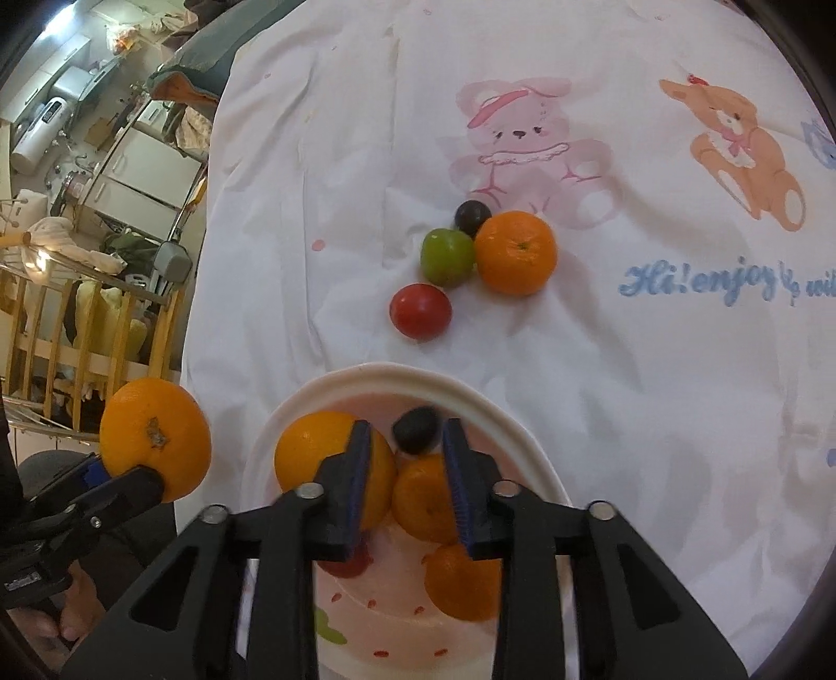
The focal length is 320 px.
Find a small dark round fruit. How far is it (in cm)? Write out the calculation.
Position in the image: (416, 428)
Edge pixels: (395, 442), (440, 420)
Size in pixels = √((440 - 395)² + (442 - 420)²) = 50 px
Actual size ≈ 2.4 cm
Distance = focal length × actual size / size in pixels = 320 × 2.4 / 50 = 15.4 cm
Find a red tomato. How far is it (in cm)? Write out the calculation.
Position in the image: (419, 308)
Edge pixels: (393, 297), (448, 325)
Size in pixels = √((448 - 393)² + (325 - 297)²) = 62 px
Actual size ≈ 3.2 cm
Distance = focal length × actual size / size in pixels = 320 × 3.2 / 62 = 16.5 cm
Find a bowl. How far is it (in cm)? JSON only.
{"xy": [379, 624], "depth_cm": 14.2}
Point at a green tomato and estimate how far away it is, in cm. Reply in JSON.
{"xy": [448, 253], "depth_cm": 15.8}
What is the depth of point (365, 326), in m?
0.194
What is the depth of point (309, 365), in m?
0.202
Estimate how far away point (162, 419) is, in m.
0.109
